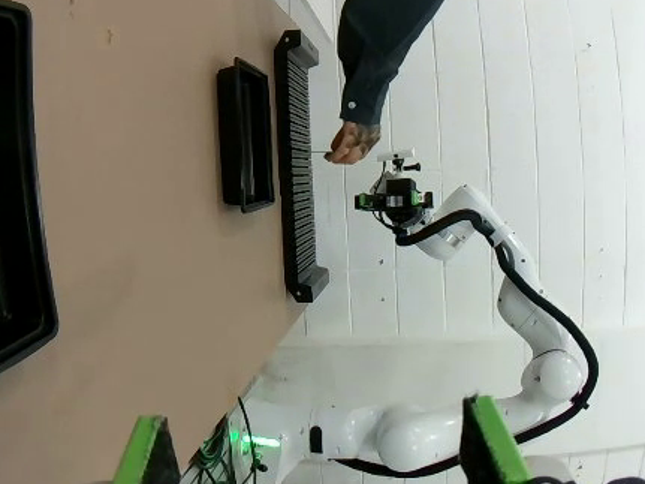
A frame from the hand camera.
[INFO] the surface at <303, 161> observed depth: 0.989 m.
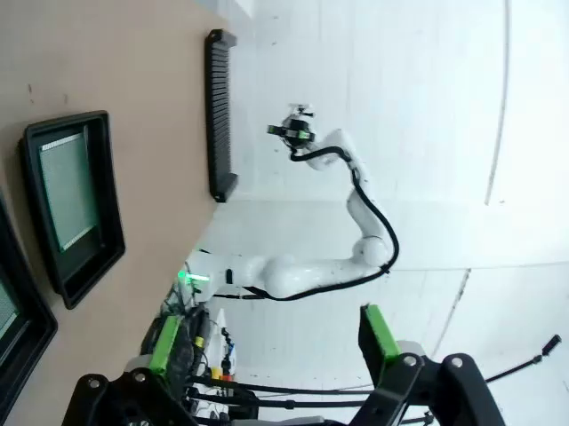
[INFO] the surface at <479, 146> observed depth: 1.864 m.
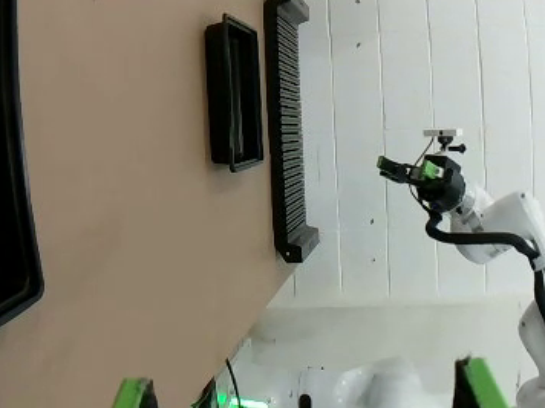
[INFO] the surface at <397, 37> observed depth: 1.986 m.
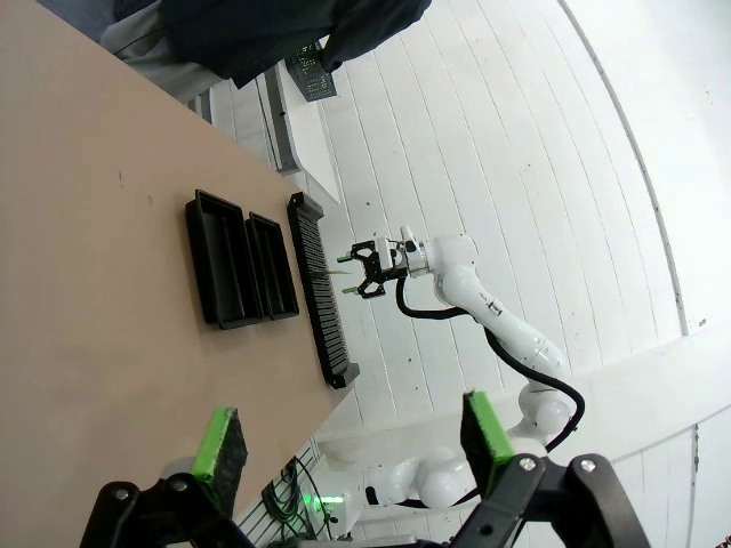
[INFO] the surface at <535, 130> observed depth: 2.024 m.
